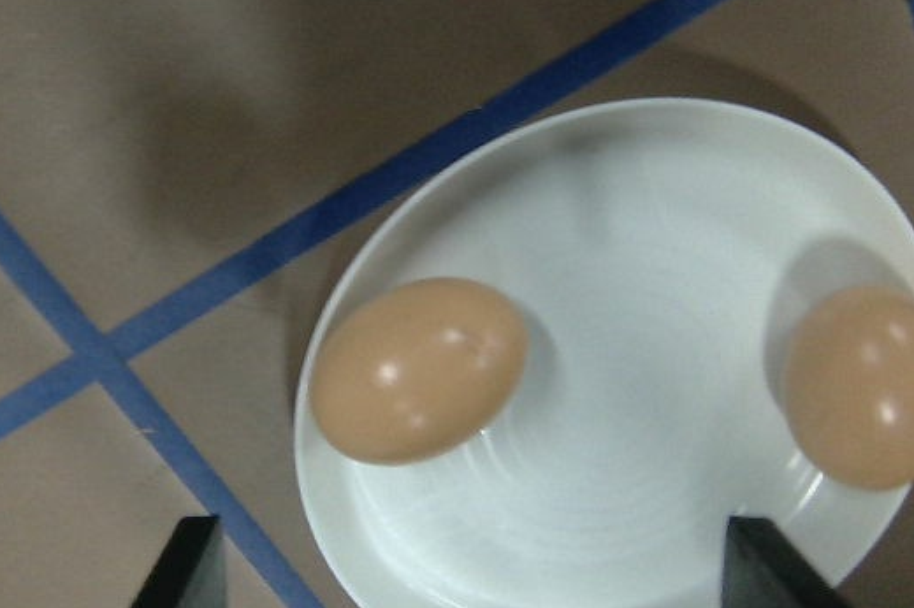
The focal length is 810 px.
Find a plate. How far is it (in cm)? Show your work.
Position in the image: (630, 429)
Edges: (341, 582), (895, 202)
Apparent size = √((895 - 341)² + (582 - 202)²) = 672 px
Actual size ≈ 18.2 cm
Depth = focal length × actual size / apparent size = 810 × 18.2 / 672 = 21.9 cm
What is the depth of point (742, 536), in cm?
13.1
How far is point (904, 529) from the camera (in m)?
0.273
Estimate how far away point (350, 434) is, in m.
0.198
